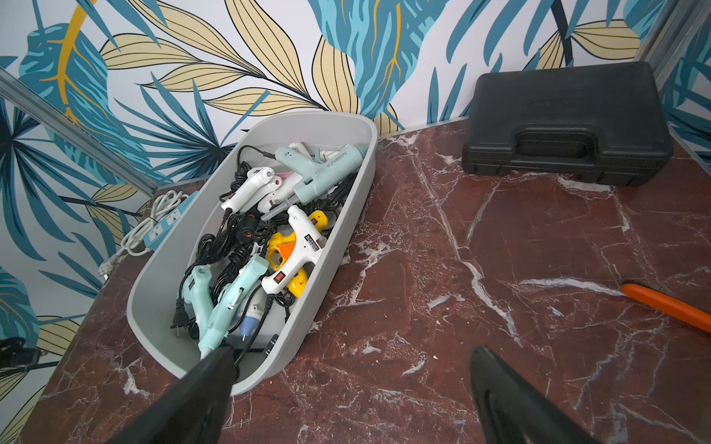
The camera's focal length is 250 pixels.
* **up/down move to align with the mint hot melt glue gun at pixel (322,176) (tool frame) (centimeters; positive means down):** 5
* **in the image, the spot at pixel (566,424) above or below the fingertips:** below
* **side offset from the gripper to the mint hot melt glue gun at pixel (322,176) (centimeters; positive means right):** -5
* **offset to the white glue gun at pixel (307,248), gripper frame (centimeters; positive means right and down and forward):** (-7, 12, 26)
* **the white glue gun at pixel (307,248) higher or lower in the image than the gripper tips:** higher
